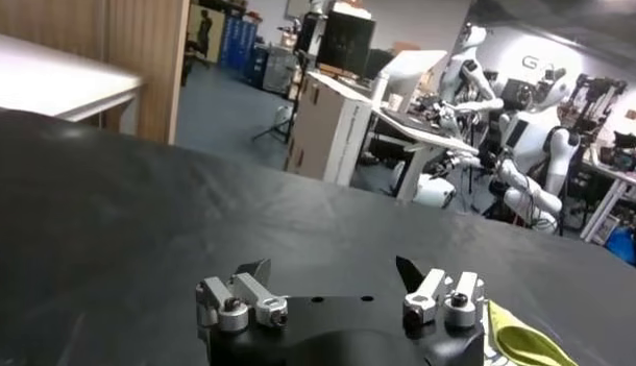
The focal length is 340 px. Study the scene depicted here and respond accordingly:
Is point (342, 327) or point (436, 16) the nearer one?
point (342, 327)

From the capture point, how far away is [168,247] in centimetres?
34.5

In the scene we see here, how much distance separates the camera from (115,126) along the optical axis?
1058 millimetres

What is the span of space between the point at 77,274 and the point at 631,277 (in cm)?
87.5

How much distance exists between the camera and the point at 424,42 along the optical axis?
5.910 metres

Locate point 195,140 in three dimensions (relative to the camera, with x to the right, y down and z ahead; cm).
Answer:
(-104.1, -36.3, 292.2)

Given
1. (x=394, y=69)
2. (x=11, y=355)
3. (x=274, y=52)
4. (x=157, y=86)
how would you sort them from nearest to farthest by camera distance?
(x=11, y=355) → (x=157, y=86) → (x=394, y=69) → (x=274, y=52)

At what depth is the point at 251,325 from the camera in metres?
0.159

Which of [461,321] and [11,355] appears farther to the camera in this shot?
[11,355]

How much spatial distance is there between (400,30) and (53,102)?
246.61 inches

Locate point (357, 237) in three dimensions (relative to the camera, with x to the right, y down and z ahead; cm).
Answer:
(5.5, 7.5, 47.7)

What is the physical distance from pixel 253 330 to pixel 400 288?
0.910ft

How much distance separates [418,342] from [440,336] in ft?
0.046

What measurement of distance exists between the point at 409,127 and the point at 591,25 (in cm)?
457.9

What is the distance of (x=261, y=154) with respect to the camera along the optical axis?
119.58 inches

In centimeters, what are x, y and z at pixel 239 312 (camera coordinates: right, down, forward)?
(-3.6, 5.9, 15.7)

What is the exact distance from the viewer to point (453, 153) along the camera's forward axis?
2.278 m

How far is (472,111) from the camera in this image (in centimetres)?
257.9

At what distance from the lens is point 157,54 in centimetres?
101.4

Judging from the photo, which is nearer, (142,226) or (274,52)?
(142,226)

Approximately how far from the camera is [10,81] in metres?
0.658

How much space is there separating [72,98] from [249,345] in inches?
29.45

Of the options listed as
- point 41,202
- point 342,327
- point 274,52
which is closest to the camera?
point 342,327
